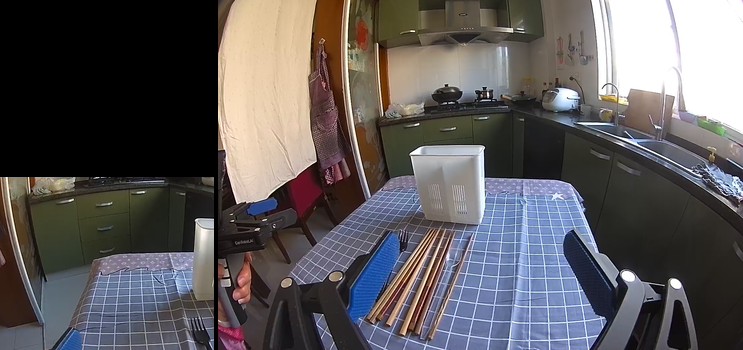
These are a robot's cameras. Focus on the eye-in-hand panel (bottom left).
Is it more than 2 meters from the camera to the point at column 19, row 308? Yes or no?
No.

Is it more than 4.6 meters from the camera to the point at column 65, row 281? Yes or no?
No.

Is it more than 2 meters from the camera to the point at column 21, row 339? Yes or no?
No.

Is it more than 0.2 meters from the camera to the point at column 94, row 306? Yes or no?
Yes.

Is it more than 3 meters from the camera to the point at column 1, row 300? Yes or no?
No.

